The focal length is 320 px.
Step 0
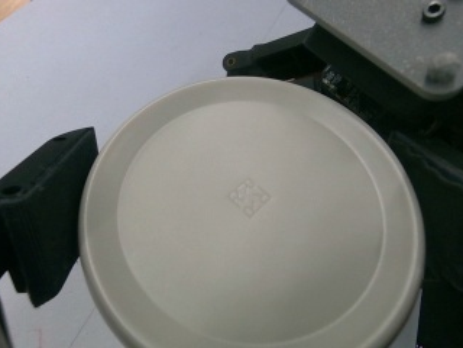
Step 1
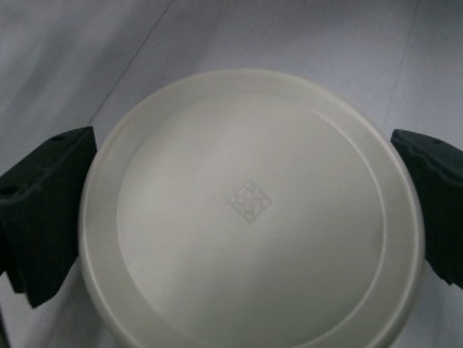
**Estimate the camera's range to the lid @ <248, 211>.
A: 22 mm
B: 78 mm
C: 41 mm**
B

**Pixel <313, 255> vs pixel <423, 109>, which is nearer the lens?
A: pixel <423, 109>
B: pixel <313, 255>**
B

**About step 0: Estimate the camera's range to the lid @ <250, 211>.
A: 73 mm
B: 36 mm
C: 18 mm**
A

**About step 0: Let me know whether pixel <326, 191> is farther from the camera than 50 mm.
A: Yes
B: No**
A

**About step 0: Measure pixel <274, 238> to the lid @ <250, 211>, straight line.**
8 mm

